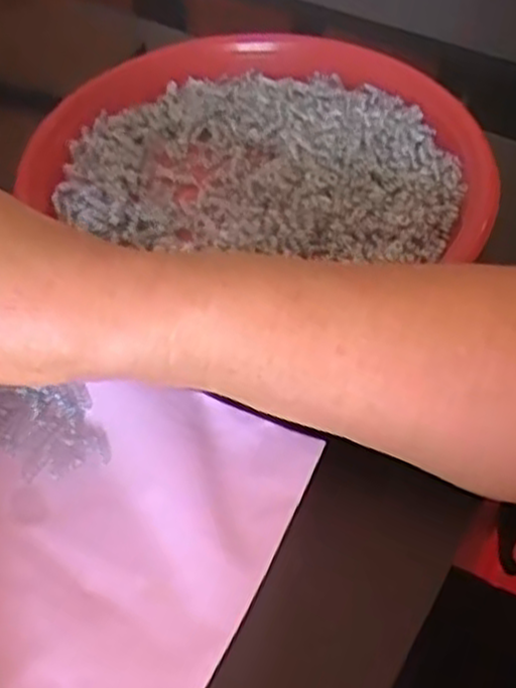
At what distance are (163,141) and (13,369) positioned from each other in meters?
0.24

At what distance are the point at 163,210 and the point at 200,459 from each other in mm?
149

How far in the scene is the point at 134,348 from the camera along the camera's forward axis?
25.1 centimetres

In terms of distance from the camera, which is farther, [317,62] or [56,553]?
[317,62]

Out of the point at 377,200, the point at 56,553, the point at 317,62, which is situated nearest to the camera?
the point at 56,553

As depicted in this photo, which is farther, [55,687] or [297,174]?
[297,174]

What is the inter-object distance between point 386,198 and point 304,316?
0.16 metres

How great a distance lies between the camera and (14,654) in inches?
11.06

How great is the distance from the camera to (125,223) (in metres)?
0.40

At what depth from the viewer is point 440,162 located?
1.359ft

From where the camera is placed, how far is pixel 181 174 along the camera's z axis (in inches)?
17.14

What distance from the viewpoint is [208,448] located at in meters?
0.32

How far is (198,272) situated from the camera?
0.26 m

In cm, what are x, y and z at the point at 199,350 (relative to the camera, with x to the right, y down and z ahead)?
(-1.9, 0.2, 25.4)

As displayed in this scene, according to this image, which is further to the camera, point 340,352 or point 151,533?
point 151,533

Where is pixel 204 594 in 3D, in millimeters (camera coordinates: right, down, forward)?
(-19, 91, 291)

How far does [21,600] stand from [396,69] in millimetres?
333

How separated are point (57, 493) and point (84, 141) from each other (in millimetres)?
209

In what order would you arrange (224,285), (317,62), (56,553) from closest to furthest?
(224,285) < (56,553) < (317,62)

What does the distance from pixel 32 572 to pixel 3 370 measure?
3.69 inches

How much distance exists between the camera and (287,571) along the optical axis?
0.977 feet

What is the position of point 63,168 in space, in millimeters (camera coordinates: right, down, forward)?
(-104, -94, 430)

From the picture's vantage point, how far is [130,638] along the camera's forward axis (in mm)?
283
